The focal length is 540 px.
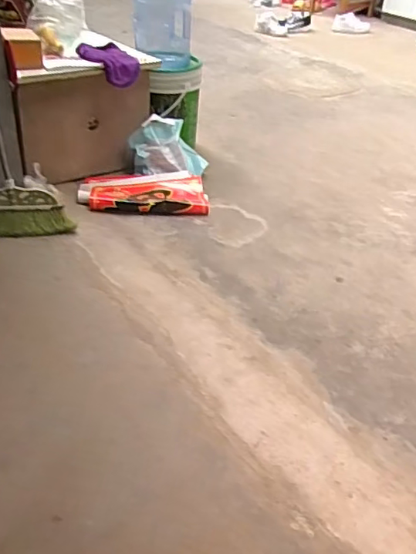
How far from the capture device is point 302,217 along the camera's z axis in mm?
2064

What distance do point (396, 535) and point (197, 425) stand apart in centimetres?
45.9

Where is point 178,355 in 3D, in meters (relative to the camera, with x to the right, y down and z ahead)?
(-0.078, 0.208, 1.416)

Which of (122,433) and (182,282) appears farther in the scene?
(182,282)

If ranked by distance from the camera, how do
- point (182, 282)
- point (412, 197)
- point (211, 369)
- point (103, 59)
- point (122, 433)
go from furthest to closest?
point (412, 197)
point (103, 59)
point (182, 282)
point (211, 369)
point (122, 433)

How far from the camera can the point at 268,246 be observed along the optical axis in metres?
1.889

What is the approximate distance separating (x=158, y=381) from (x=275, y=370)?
0.316 m

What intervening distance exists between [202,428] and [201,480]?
13.6cm

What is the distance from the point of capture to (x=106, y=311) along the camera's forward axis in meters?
1.565

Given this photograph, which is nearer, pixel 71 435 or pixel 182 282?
pixel 71 435

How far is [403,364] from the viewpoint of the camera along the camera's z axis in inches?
57.01

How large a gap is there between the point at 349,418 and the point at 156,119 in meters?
1.436

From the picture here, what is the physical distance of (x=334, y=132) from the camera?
110.56 inches

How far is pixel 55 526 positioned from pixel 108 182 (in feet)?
5.075

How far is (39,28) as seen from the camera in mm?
1984

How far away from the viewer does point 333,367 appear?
1.448 metres

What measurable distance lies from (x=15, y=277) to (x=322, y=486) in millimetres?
1141

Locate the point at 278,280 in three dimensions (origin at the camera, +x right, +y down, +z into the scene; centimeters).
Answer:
(22.6, 1.3, 174.4)

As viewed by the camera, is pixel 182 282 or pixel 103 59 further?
pixel 103 59

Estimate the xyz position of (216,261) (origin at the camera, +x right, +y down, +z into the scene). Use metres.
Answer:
(0.028, -0.052, 1.838)

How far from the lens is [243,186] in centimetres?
226.1

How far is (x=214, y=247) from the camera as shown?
1902 millimetres

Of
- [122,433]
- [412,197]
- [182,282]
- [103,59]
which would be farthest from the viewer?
[412,197]
